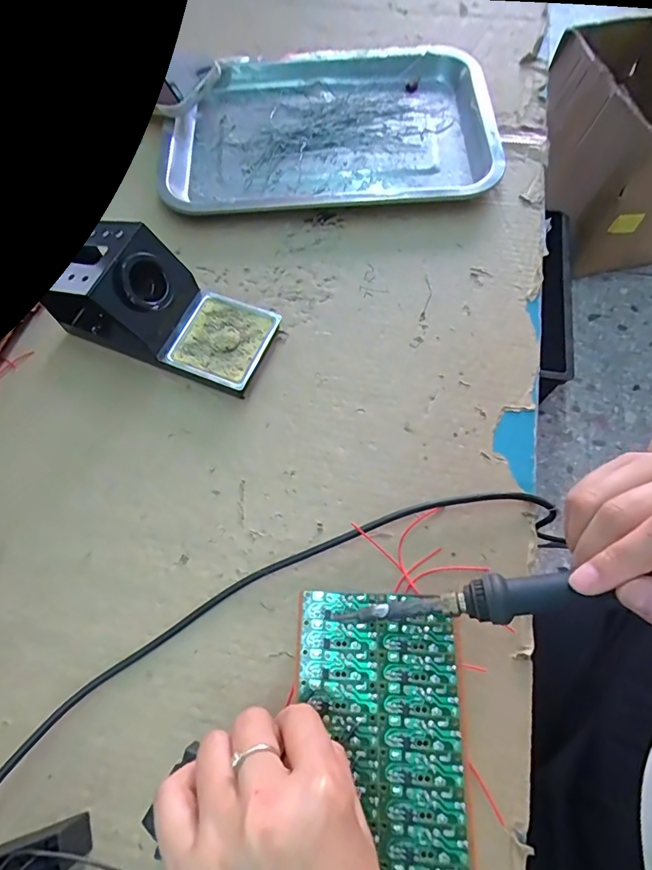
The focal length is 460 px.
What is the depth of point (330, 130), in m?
0.43
